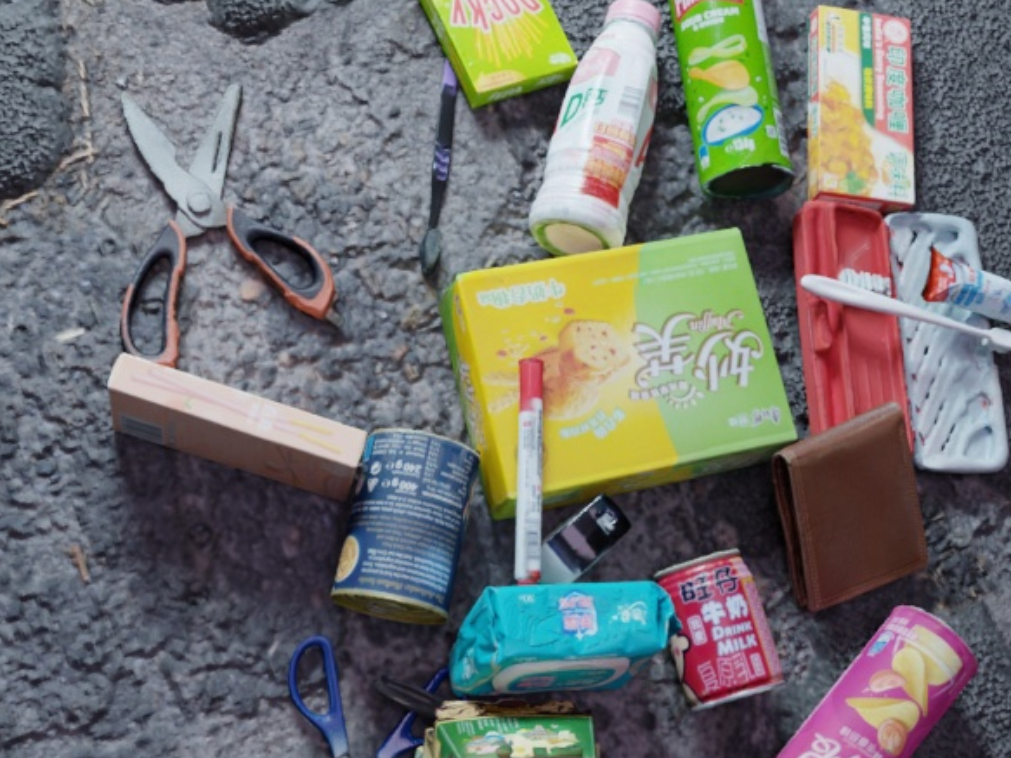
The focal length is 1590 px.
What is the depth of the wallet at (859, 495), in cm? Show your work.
Edges: (834, 426), (866, 593)
Physical span ≈ 11.6 cm
Span in the image = √((866 − 834)² + (593 − 426)²) = 170 px
Depth = focal length × physical span ÷ span in the image = 1590 × 11.6 ÷ 170 = 108.5 cm
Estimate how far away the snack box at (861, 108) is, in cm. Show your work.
Edges: (862, 11), (862, 202)
Physical span ≈ 14.5 cm
Span in the image = 202 − 11 = 191 px
Depth = focal length × physical span ÷ span in the image = 1590 × 14.5 ÷ 191 = 120.7 cm
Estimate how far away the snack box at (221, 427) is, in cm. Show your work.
Edges: (108, 388), (358, 466)
Physical span ≈ 16.5 cm
Span in the image = √((358 − 108)² + (466 − 388)²) = 262 px
Depth = focal length × physical span ÷ span in the image = 1590 × 16.5 ÷ 262 = 100.1 cm
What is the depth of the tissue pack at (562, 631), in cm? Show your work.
Edges: (455, 638), (673, 631)
Physical span ≈ 13.7 cm
Span in the image = √((673 − 455)² + (638 − 631)²) = 218 px
Depth = focal length × physical span ÷ span in the image = 1590 × 13.7 ÷ 218 = 99.9 cm
